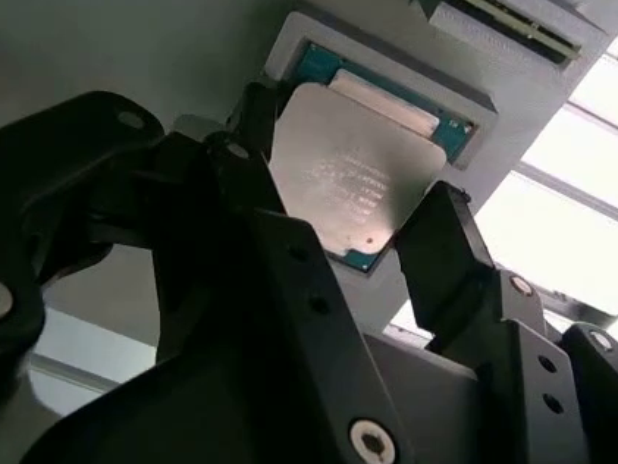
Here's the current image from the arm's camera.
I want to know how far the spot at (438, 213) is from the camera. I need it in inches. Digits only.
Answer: 5.6
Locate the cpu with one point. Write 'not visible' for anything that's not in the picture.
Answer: (341, 176)
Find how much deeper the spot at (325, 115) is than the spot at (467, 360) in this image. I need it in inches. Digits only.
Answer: 1.3
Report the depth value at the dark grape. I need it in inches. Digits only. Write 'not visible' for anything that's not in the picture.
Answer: not visible
